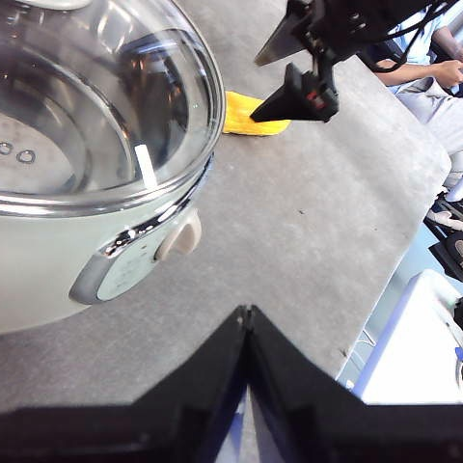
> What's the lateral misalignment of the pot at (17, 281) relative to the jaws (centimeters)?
10.1 left
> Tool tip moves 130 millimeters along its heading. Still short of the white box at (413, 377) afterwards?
yes
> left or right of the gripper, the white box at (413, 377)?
right
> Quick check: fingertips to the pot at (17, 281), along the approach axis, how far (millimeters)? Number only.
59
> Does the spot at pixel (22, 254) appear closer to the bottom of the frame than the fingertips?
no
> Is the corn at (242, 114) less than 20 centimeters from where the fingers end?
no
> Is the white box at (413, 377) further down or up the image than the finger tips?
down
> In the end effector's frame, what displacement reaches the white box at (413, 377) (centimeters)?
16.5 right, then 21.6 down, then 24.3 forward
